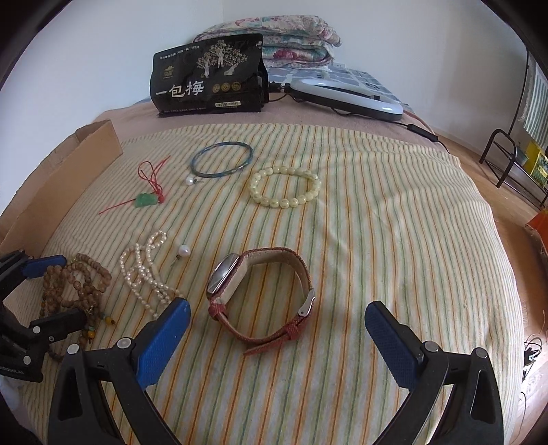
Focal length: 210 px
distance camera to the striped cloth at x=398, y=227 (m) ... 0.155
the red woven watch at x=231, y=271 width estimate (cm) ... 5.7
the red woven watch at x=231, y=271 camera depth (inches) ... 4.5
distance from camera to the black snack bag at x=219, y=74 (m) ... 0.275
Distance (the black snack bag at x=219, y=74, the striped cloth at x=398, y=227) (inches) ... 14.2
